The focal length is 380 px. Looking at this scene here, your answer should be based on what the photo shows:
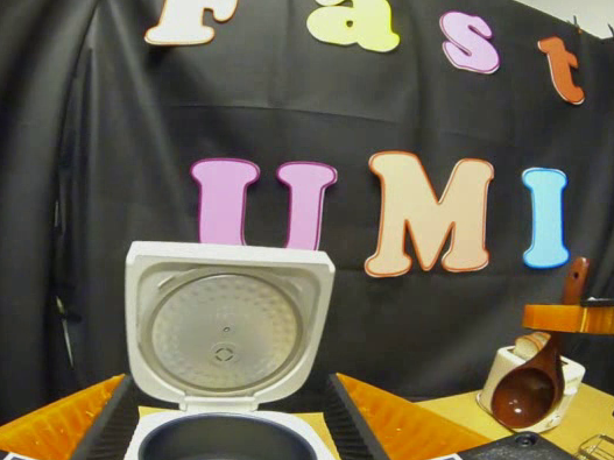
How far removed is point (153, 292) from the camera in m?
0.374

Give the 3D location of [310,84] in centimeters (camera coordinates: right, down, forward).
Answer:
(1.9, -36.8, 77.9)

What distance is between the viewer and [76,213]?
0.654 m

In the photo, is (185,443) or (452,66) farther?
(452,66)

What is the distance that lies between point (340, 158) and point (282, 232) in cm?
21.6

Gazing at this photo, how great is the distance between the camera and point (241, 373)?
17.29 inches

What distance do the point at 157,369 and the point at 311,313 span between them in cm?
20.5

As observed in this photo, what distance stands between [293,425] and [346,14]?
972 millimetres

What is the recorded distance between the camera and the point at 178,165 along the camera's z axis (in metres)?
0.750

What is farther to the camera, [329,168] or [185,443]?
[329,168]

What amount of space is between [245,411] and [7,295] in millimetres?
471

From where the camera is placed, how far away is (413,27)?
0.801 meters

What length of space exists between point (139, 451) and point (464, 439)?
363 millimetres

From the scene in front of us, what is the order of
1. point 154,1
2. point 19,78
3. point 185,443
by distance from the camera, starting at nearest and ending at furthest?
point 185,443 → point 19,78 → point 154,1

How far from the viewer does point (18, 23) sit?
408 mm

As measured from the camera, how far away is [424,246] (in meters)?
0.804

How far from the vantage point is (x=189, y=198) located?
761 mm

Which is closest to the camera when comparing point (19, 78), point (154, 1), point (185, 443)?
point (185, 443)

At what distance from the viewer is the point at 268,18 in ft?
2.541

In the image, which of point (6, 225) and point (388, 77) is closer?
point (6, 225)

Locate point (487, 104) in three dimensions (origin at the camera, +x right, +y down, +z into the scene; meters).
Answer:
(0.475, -0.347, 0.821)

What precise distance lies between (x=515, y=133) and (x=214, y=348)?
897 millimetres

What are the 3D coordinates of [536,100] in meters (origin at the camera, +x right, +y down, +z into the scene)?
(0.672, -0.391, 0.849)
